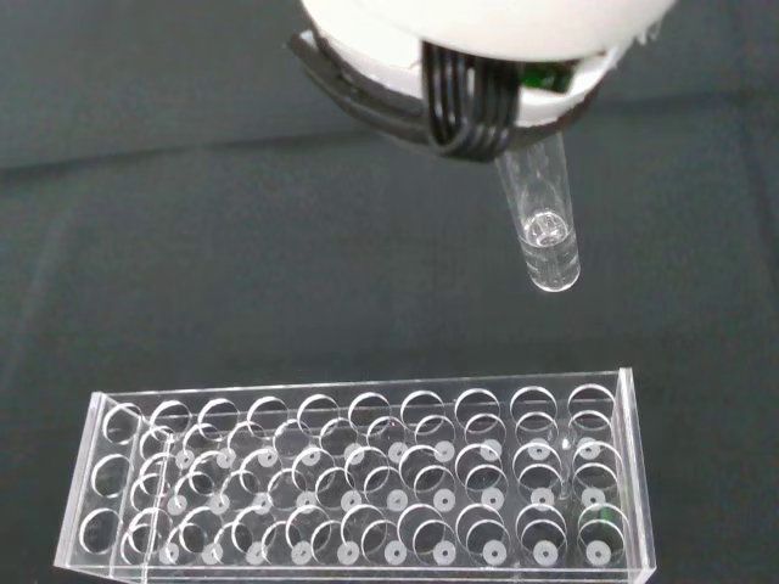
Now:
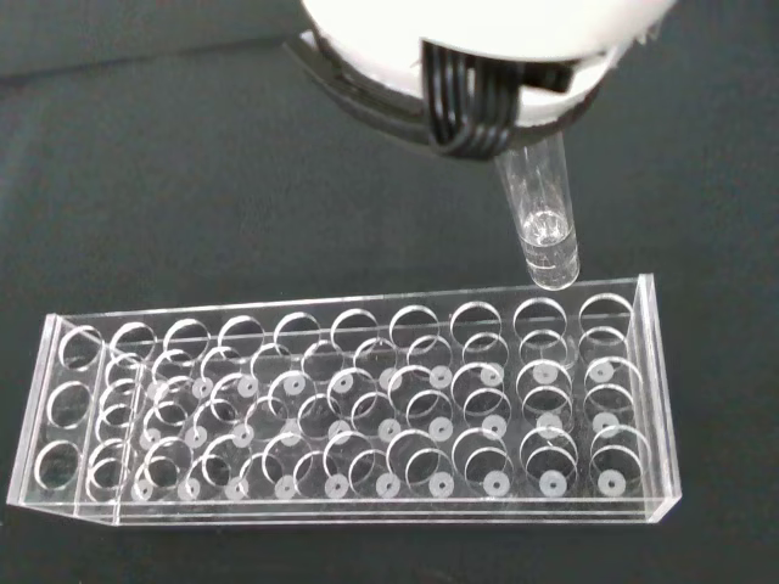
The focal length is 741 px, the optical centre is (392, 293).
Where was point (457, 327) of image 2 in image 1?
[460, 409]
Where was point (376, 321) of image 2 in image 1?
[388, 402]
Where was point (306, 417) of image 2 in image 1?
[324, 490]
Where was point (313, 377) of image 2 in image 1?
[330, 451]
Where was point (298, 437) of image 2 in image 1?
[316, 507]
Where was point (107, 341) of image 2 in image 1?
[147, 417]
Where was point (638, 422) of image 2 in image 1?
[621, 498]
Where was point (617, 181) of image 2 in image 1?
[602, 277]
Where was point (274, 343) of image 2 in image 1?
[296, 420]
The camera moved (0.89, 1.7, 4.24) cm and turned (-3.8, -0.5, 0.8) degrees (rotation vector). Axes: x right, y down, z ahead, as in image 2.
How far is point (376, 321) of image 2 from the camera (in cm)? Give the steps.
In image 1: (388, 402)
Lens distortion: small
Corrected for the turn = (388, 402) rotated by (3.8, 0.5, -0.8) degrees = (396, 352)
Shift in y = 352 - 321 = 31 px
Pixels from centre = 352 - 293 = 59 px
Depth = (focal length * move down - pixels from centre * move ahead) / shift = (741 * 1.7 - 59 * 4.24) / 31 = (1259.7 - 250.16) / 31 = 1009.54 / 31 = 32.6 cm
